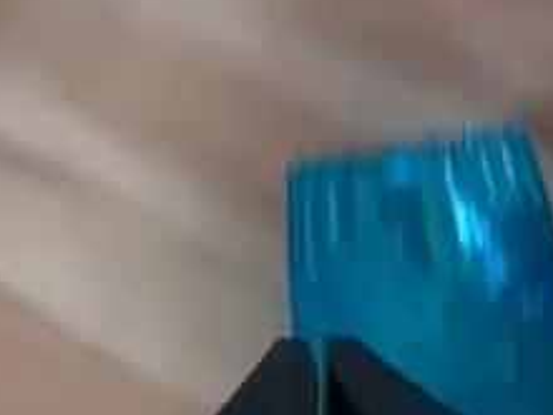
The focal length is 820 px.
What is the distance between the camera and the spot at column 338, row 36?
1: 102 millimeters
2: 211 millimeters
3: 897 millimeters
4: 435 millimeters
-> 2
Can you tell how far the spot at column 340, row 139 is from the camera?
1: 215 millimeters
2: 128 millimeters
-> 1
Not the pixel distance, the real one: how far is the spot at column 340, row 139 from the spot at column 94, row 267?
1: 23 millimeters
2: 144 millimeters
3: 42 millimeters
4: 78 millimeters
-> 4
Now find how far the spot at column 159, row 325 is from the spot at column 28, row 187.
1: 54 millimeters
2: 26 millimeters
3: 19 millimeters
4: 38 millimeters
-> 1
the depth at the spot at column 94, row 267?
1: 551 millimeters
2: 355 millimeters
3: 229 millimeters
-> 3
How far off is the spot at column 3, row 381 from the spot at column 36, row 127?
1: 77 millimeters
2: 145 millimeters
-> 1
